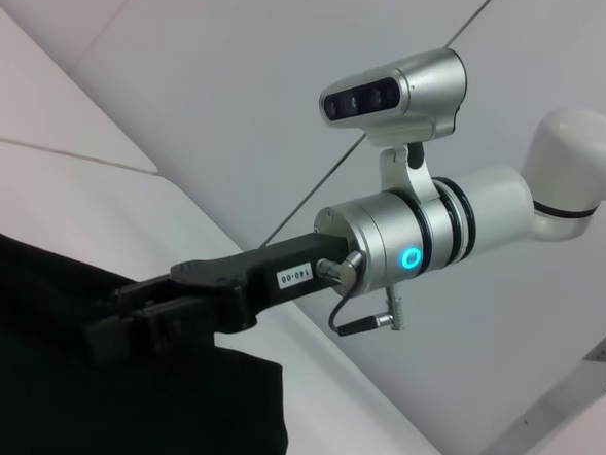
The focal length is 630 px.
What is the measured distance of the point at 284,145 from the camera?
2.809 feet

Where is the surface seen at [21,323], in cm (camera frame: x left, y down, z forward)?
(15.0, 5.1, 33.3)

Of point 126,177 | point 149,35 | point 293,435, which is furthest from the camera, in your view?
point 149,35

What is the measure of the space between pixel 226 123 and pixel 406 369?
1.356 ft

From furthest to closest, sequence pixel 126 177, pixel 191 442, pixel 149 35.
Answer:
pixel 149 35
pixel 126 177
pixel 191 442

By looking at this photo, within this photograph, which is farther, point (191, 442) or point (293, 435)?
point (293, 435)

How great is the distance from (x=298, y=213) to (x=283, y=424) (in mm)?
411

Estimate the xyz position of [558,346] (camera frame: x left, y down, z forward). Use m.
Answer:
(-0.318, 0.149, 0.793)

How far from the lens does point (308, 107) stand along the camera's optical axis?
33.37 inches

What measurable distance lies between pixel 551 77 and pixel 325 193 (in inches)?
12.30

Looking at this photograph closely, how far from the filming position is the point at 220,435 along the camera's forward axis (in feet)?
1.290

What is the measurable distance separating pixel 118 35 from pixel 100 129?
18.0 centimetres

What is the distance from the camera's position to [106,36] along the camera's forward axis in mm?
900

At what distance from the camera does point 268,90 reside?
0.858 m

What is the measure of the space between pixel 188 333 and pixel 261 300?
0.046 metres

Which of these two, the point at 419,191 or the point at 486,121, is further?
the point at 486,121

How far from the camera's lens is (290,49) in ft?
2.784

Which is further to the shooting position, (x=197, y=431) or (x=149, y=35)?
(x=149, y=35)

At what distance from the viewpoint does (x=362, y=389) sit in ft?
2.489

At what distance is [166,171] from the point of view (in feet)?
2.924

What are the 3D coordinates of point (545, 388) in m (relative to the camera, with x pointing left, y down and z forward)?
(-0.304, 0.202, 0.797)

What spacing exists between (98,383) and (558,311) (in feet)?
2.044

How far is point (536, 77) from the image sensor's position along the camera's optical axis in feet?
2.587
